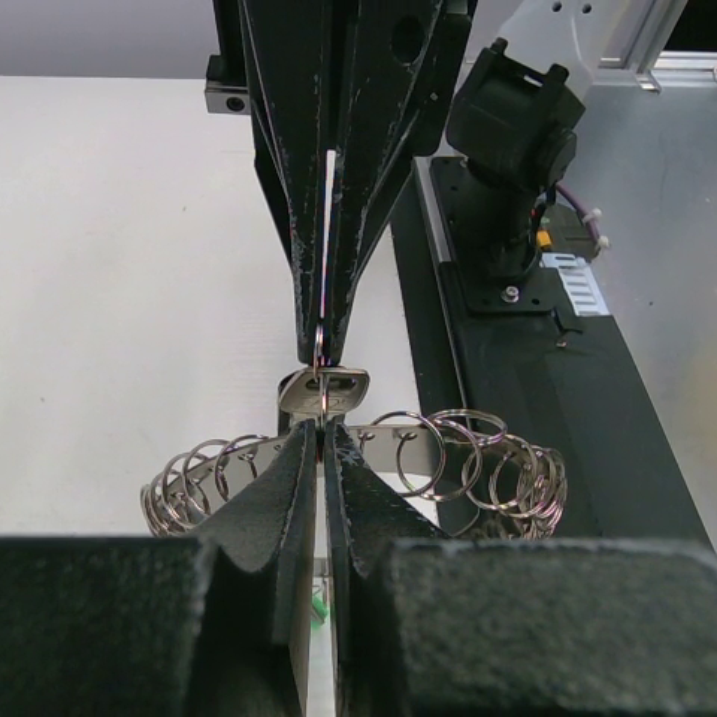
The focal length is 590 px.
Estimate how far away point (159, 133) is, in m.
0.59
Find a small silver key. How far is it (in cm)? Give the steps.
Pixel: (324, 392)
Opposite edges: (280, 395), (365, 395)
Size in the image = 365 - 280 = 85 px
Actual size: about 2.5 cm
Distance from the camera = focal length * actual size / size in the image = 590 * 2.5 / 85 = 17.4 cm
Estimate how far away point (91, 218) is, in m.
0.51
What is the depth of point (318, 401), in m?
0.17
